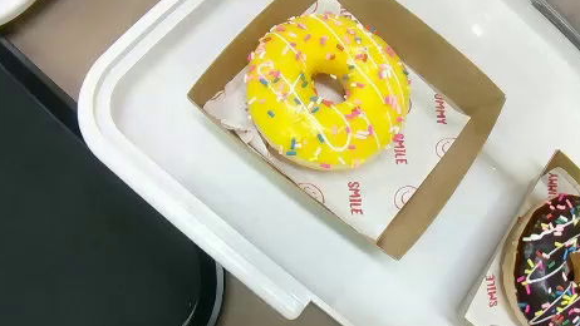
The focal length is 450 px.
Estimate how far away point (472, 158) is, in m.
0.250
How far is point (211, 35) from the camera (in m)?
0.265
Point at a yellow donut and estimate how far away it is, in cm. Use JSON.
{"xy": [322, 134], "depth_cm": 23.1}
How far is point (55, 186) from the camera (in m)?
0.242
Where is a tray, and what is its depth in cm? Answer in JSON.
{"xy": [139, 124], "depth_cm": 24.5}
